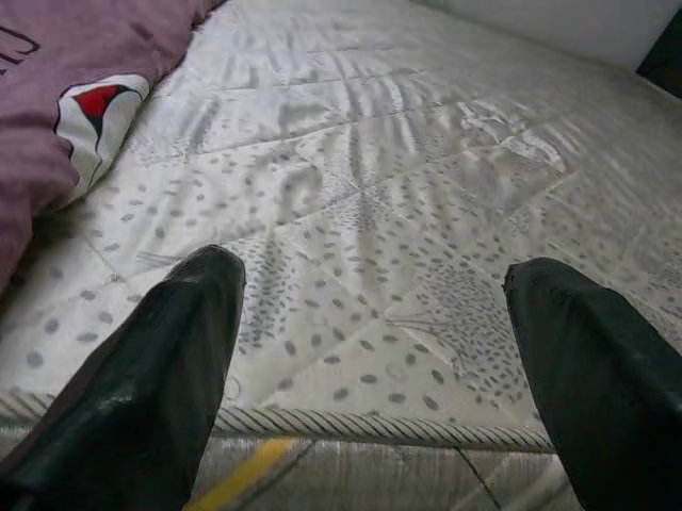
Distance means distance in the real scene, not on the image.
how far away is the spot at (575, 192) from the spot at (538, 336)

0.487 m

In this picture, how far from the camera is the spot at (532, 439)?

0.224 m

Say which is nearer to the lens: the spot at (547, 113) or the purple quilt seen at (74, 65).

The purple quilt seen at (74, 65)

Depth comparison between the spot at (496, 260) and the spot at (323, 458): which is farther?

The spot at (496, 260)

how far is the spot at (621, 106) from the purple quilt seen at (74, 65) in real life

1.107 m

